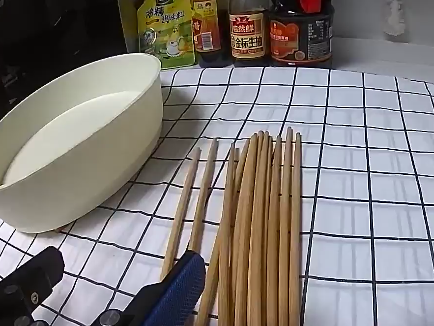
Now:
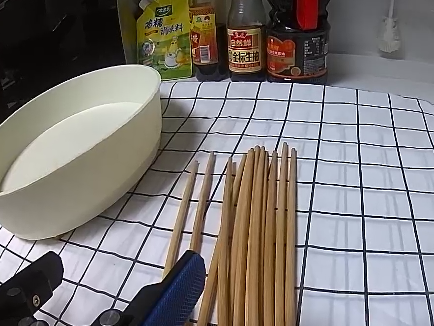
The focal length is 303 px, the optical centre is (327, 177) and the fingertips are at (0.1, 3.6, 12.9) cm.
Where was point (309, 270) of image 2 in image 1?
[315, 258]
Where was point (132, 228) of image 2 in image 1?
[133, 217]
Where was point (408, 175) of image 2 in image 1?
[416, 158]
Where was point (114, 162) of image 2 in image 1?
[114, 151]
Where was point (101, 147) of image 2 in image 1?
[99, 136]
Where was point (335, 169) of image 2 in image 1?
[341, 153]
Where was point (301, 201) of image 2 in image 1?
[306, 186]
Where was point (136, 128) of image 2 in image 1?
[136, 116]
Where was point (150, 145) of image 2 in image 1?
[151, 132]
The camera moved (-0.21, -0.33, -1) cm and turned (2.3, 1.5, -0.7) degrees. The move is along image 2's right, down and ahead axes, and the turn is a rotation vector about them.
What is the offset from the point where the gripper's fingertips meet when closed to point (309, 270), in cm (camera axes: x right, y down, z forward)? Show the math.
Same point in image 1: (315, 258)
Lens distortion: small
Corrected for the turn = (315, 258) rotated by (-2.3, -1.5, 0.7) degrees = (306, 271)
Disparity in x = 306 - 309 = -3 px, too small to triangulate
Depth ≈ 22.3 cm
Right of the camera ≈ -1.3 cm
Down from the camera ≈ 7.1 cm
From the fingertips = (right, down, depth) - fingertips = (-1.3, 7.1, 22.3) - (0.1, 3.6, 12.9) = (-1.4, 3.5, 9.4) cm
Would the fingertips close on that exact spot? no
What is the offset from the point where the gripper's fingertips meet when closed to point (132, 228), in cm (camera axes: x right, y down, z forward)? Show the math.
Same point in image 1: (133, 217)
Lens distortion: significant, but it mostly cancels in the depth
Corrected for the turn = (133, 217) rotated by (-2.3, -1.5, 0.7) degrees = (120, 228)
Disparity in x = 120 - 132 = -12 px
Pixels from centre = 120 - 327 = -207 px
Depth = (focal length × move right - pixels from centre × move ahead) / disparity = (303 × (-0.21) - (-207) × (-1)) / (-12) = (-63.63 - 207) / (-12) = -270.63 / (-12) = 22.6 cm
Right of the camera ≈ -17.3 cm
Down from the camera ≈ 4.5 cm
From the fingertips = (right, down, depth) - fingertips = (-17.3, 4.5, 22.6) - (0.1, 3.6, 12.9) = (-17.4, 0.9, 9.7) cm
Would the fingertips close on that exact spot? no
